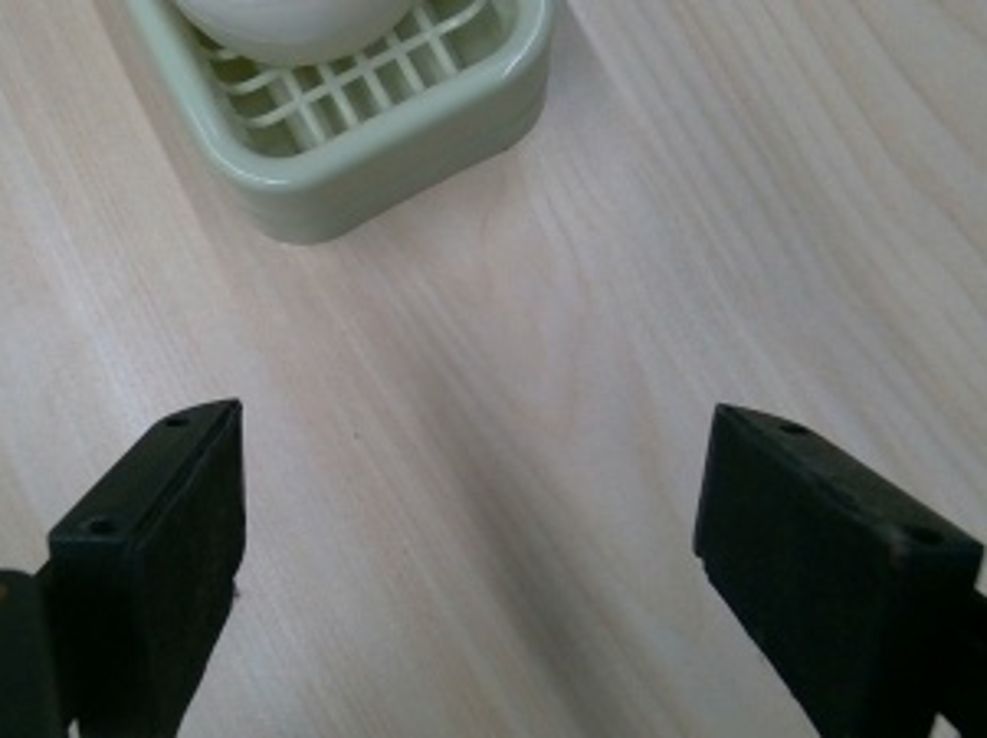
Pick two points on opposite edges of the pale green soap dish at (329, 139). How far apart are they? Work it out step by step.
Actual span: about 8.2 cm
Opposite edges: (188, 121), (536, 121)
Span in the image = 536 - 188 = 348 px
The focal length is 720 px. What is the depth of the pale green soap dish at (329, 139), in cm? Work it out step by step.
Depth = focal length * actual span / span in the image = 720 * 8.2 / 348 = 17.0 cm
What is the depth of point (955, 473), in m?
0.172
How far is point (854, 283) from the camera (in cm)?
17.6
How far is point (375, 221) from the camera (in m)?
0.184
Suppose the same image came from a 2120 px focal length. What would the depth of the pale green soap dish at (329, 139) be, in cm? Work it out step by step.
Depth = focal length * actual span / span in the image = 2120 * 8.2 / 348 = 50.0 cm
